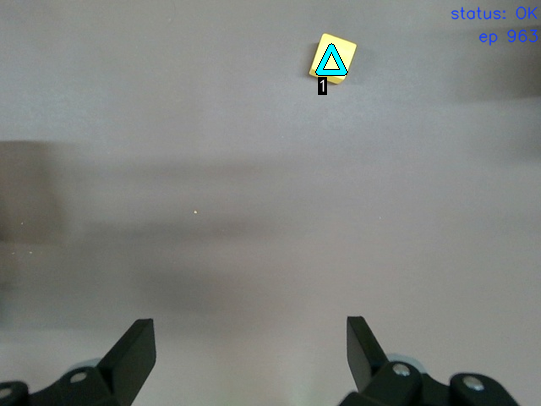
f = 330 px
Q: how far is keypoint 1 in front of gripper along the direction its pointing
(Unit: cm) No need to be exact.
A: Something like 31 cm.
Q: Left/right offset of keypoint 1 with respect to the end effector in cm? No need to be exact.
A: About 9 cm to the right, I think.
